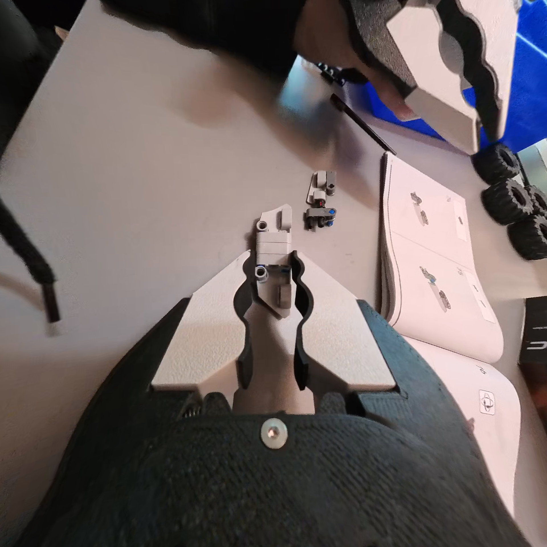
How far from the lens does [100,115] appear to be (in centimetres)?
15.0

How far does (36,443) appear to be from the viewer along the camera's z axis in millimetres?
97

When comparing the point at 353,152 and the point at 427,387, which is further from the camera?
the point at 353,152

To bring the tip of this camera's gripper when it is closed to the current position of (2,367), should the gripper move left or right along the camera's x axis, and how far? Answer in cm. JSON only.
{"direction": "left", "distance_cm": 11.8}

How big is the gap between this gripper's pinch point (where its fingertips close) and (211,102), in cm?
13.8

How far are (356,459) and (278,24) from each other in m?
0.284

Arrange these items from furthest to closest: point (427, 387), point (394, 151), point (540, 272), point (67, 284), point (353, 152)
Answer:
point (540, 272), point (394, 151), point (353, 152), point (67, 284), point (427, 387)

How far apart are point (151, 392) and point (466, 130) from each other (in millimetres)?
229

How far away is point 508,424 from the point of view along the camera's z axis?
17.8cm

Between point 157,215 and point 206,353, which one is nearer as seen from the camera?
point 206,353

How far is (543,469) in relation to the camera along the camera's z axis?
198 millimetres

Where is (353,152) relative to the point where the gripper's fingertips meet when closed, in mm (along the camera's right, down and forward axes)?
(83, -109, 83)

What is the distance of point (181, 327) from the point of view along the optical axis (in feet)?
0.262

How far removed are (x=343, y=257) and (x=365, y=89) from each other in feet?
0.779

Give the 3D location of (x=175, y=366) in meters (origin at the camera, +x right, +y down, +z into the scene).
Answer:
(-0.029, 0.027, 0.068)

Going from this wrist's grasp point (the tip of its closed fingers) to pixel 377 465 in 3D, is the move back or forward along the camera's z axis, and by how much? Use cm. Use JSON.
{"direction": "back", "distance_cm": 10.8}

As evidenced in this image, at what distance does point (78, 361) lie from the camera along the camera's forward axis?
0.110 meters

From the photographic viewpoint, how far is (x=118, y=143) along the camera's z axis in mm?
148

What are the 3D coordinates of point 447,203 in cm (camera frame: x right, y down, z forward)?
(20.3, -8.1, 26.7)

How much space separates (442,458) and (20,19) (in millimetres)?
283

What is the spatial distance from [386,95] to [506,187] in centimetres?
23.0

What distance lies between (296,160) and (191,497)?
8.51 inches

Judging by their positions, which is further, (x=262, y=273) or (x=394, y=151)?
(x=394, y=151)

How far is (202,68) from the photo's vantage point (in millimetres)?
194

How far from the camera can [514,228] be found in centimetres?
29.7

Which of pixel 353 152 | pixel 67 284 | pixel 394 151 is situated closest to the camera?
pixel 67 284

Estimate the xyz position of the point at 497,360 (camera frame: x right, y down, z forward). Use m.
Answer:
(0.214, 0.083, 0.219)
